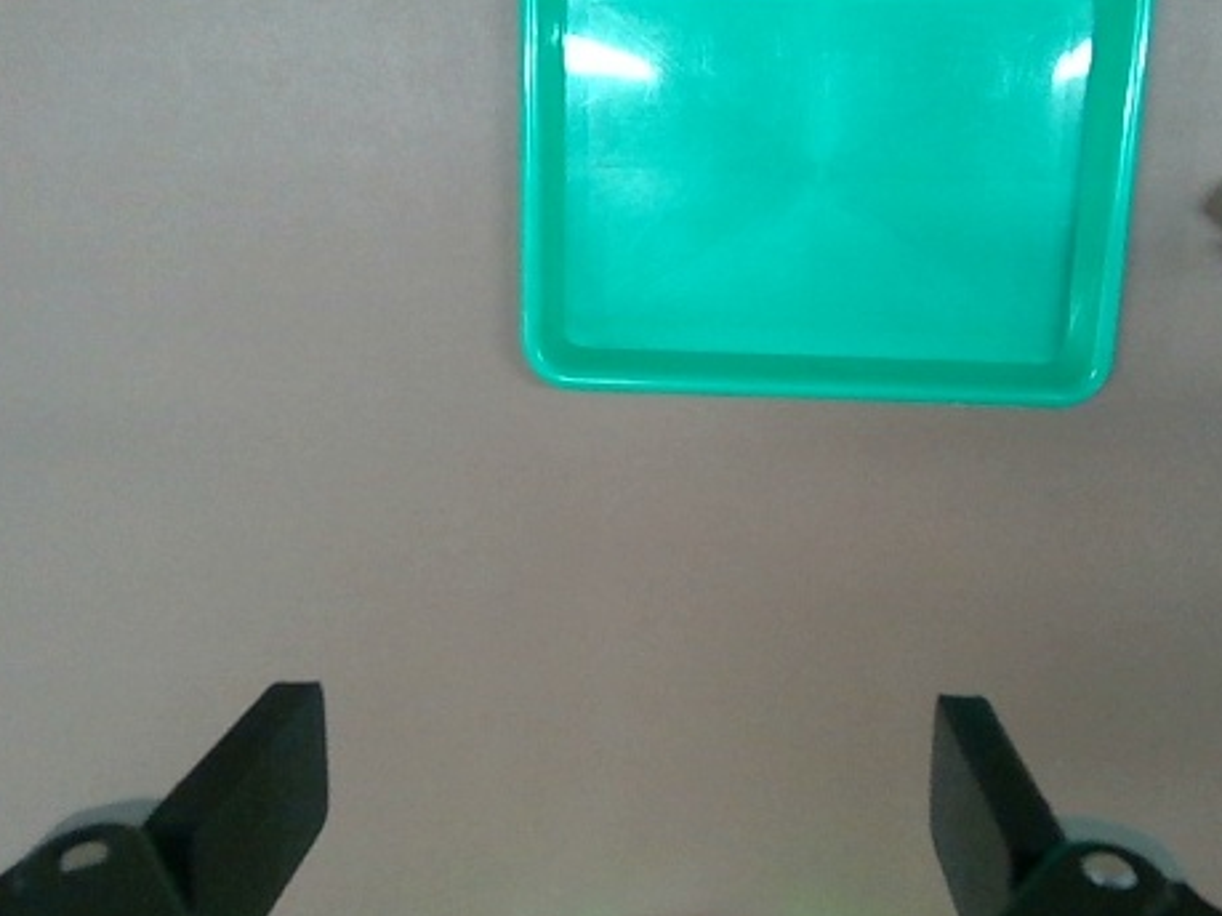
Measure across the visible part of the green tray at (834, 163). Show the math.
Real size: about 33.4 cm
Opposite edges: (521, 159), (1133, 175)
Size in the image = sqrt((1133 - 521)^2 + (175 - 159)^2) = 612 px
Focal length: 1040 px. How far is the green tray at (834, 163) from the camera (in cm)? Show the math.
Depth = focal length * real size / size in the image = 1040 * 33.4 / 612 = 56.8 cm
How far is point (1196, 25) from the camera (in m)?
0.564
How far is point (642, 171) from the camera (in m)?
0.590
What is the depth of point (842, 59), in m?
0.573
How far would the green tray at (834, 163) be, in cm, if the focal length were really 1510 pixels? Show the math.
Depth = focal length * real size / size in the image = 1510 * 33.4 / 612 = 82.4 cm
